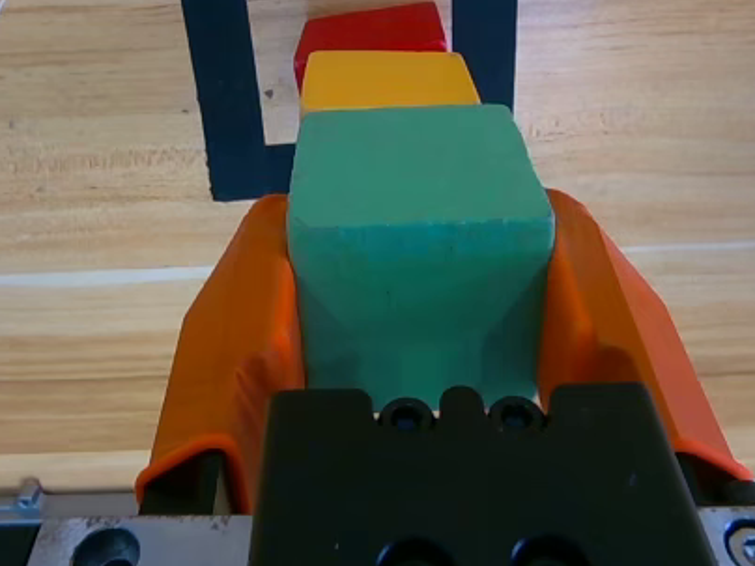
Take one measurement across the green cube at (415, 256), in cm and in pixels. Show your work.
True size ≈ 3.9 cm
Edges: (293, 262), (550, 250)
Apparent size = √((550 − 293)² + (262 − 250)²) = 257 px
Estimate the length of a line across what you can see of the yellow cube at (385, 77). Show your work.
True size ≈ 3.8 cm
Edges: (301, 85), (467, 71)
Apparent size = √((467 − 301)² + (85 − 71)²) = 167 px
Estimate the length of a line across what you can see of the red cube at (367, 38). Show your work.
True size ≈ 4.5 cm
Edges: (294, 59), (439, 18)
Apparent size = √((439 − 294)² + (59 − 18)²) = 151 px
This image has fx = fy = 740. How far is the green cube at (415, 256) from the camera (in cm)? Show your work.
Distance from the camera = focal length × true size / apparent size = 740 × 3.9 / 257 = 11.2 cm
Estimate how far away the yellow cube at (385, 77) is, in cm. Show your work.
Distance from the camera = focal length × true size / apparent size = 740 × 3.8 / 167 = 16.8 cm
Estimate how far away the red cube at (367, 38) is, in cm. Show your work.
Distance from the camera = focal length × true size / apparent size = 740 × 4.5 / 151 = 22.1 cm
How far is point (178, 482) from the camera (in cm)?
8.3
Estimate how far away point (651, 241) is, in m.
0.261
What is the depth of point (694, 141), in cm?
24.3
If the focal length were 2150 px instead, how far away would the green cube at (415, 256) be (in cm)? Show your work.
Distance from the camera = focal length × true size / apparent size = 2150 × 3.9 / 257 = 32.6 cm
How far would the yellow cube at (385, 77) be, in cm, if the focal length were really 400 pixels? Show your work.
Distance from the camera = focal length × true size / apparent size = 400 × 3.8 / 167 = 9.1 cm
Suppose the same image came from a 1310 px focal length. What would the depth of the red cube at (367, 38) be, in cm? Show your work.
Distance from the camera = focal length × true size / apparent size = 1310 × 4.5 / 151 = 39.0 cm
